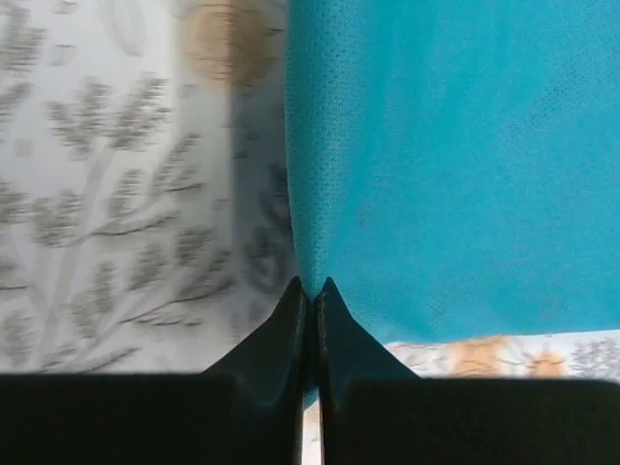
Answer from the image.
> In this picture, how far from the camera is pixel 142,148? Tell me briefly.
Pixel 142,148 sits about 156 millimeters away.
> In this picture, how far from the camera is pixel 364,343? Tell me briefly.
Pixel 364,343 sits about 94 millimeters away.
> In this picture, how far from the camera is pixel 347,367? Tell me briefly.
Pixel 347,367 sits about 83 millimeters away.
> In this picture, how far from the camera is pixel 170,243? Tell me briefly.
Pixel 170,243 sits about 165 millimeters away.
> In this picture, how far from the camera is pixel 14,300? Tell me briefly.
Pixel 14,300 sits about 155 millimeters away.
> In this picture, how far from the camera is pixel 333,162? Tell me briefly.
Pixel 333,162 sits about 147 millimeters away.
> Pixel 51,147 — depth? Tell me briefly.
149 millimeters from the camera.
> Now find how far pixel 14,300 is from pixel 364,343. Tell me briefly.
Looks like 119 millimeters.
